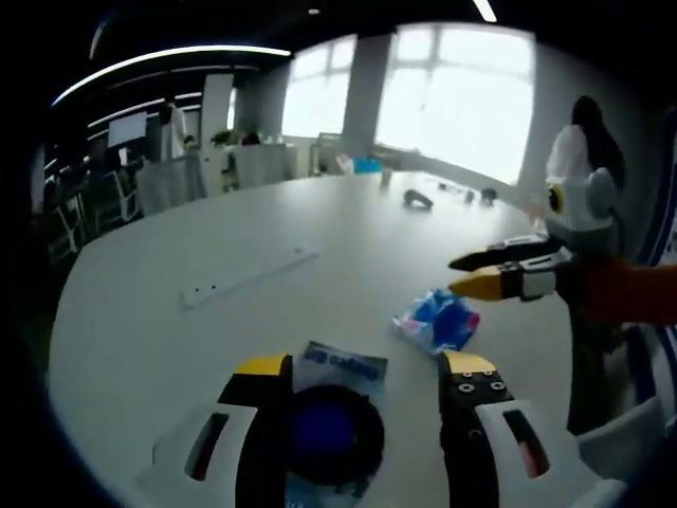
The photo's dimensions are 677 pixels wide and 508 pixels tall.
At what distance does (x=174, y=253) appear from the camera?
1.295 feet

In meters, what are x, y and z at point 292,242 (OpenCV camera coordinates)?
(-0.153, -0.040, 0.499)

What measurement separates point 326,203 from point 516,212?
131.6cm

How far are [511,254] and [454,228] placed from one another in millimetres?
563

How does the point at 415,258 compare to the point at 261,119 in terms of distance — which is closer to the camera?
the point at 415,258

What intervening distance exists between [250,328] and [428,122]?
8.403 ft

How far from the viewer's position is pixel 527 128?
140.4cm

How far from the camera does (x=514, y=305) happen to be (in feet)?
1.31

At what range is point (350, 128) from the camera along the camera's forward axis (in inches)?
106.10

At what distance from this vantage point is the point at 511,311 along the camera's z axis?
1.247 ft

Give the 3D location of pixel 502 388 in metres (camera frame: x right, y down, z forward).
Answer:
(0.059, 0.052, 0.067)

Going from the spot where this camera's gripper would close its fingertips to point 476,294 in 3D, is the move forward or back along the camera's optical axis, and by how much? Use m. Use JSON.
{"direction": "forward", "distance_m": 0.055}

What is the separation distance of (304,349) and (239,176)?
4.296 feet

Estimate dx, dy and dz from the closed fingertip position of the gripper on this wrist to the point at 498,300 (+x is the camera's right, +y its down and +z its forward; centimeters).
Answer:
(12.6, -1.5, 4.5)

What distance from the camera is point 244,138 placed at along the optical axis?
2.59 meters

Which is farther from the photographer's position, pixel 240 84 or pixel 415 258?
pixel 240 84

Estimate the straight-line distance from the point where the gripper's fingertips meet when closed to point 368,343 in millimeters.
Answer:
184

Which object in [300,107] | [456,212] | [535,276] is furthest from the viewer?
[300,107]

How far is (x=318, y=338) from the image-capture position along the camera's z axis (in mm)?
293

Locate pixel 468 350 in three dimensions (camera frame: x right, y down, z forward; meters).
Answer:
(0.166, 0.138, 0.295)

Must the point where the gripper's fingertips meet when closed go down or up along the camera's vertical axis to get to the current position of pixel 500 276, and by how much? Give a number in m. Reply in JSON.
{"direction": "up", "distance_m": 0.037}

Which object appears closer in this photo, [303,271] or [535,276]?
[535,276]

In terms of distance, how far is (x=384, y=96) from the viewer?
2220 mm

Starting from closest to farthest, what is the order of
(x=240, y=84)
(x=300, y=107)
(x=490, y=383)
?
(x=490, y=383) < (x=300, y=107) < (x=240, y=84)

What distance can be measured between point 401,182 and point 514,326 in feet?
3.50

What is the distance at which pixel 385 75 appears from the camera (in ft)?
6.80

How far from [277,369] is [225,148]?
11.704 ft
